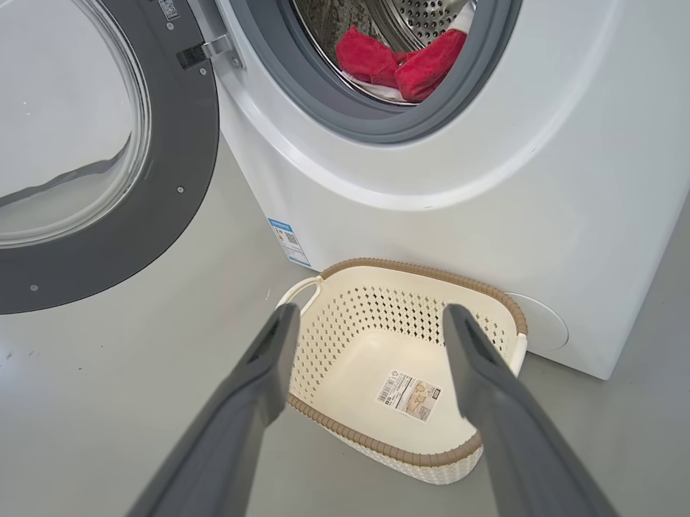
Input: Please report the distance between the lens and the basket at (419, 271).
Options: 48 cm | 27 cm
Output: 48 cm
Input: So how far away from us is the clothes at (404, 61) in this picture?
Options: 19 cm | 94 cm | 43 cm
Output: 43 cm
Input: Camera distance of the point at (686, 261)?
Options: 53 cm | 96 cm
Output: 53 cm
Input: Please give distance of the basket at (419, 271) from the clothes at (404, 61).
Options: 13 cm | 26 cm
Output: 26 cm
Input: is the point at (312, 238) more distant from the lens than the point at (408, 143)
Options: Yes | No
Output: Yes
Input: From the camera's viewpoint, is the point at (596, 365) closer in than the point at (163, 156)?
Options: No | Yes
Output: Yes
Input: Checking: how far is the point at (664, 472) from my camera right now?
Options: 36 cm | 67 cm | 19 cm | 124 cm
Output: 36 cm
